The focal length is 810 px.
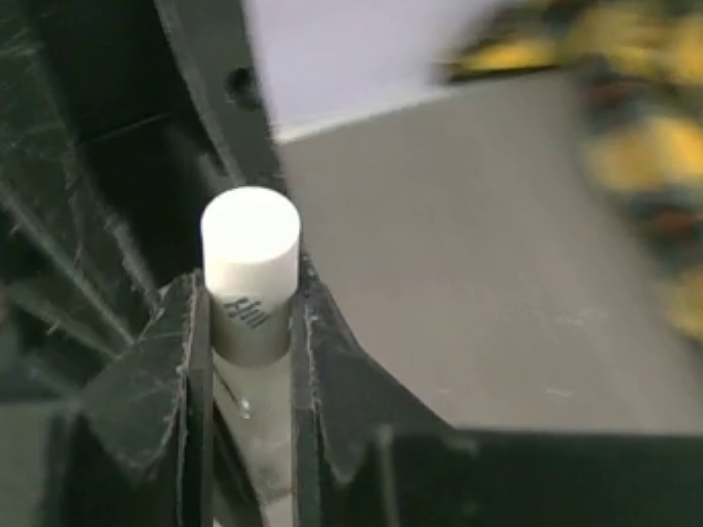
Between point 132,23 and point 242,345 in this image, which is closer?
point 242,345

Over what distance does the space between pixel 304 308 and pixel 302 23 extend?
23.75 inches

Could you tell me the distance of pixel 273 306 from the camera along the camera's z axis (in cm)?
13.5

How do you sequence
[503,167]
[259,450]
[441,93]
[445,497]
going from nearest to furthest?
1. [445,497]
2. [259,450]
3. [503,167]
4. [441,93]

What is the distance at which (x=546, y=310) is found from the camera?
56.9 cm

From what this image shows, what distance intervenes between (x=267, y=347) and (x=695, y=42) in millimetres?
581

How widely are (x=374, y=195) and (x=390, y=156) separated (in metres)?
0.04

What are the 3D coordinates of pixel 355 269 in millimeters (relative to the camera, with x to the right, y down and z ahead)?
(2, 4, 608)

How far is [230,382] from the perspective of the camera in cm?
14.7

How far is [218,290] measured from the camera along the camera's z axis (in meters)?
0.13

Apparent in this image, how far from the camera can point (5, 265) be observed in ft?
0.53

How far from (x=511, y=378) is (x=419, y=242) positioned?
12.8 cm

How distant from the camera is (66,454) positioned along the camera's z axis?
0.125ft

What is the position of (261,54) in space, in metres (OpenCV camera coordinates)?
(-0.081, -0.188, 0.706)

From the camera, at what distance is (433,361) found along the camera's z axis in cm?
55.4

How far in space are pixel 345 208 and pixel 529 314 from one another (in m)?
0.17

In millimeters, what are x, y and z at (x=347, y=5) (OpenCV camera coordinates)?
(-4, -226, 692)

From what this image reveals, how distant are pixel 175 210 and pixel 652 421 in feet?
1.36

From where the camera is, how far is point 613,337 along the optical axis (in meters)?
0.55

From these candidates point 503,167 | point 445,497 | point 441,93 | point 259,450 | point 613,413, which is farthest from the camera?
point 441,93

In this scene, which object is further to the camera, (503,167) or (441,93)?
(441,93)

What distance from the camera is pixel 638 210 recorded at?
0.56m

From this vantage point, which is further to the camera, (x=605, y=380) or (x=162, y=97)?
(x=605, y=380)
